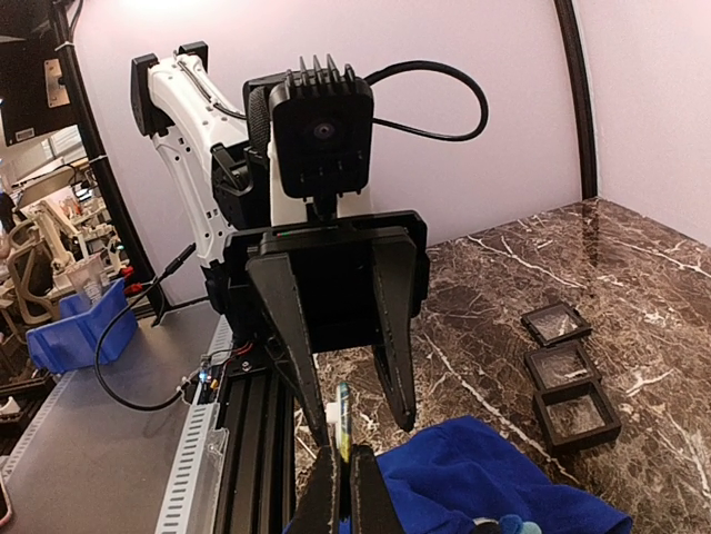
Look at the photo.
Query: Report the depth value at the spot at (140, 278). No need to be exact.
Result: 74 centimetres
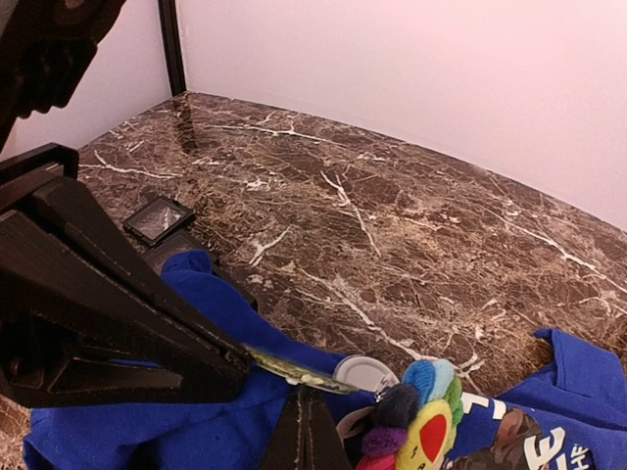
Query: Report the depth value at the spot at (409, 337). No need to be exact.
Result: 28 centimetres
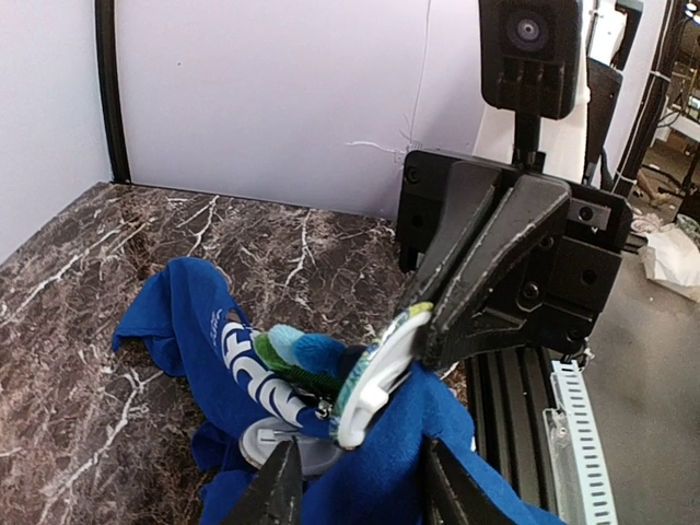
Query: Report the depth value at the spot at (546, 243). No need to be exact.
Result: 12 centimetres
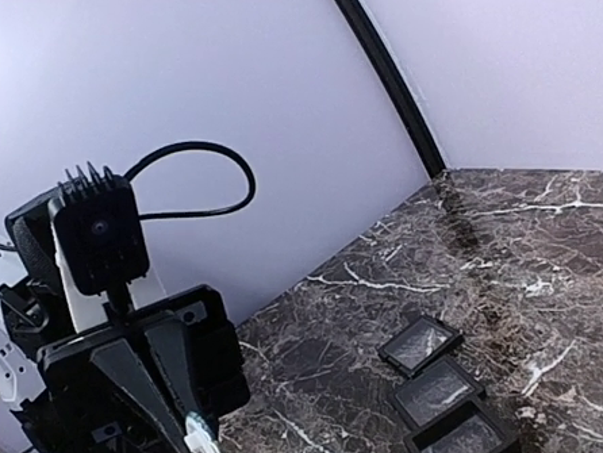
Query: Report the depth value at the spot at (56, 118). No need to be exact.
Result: 63 centimetres
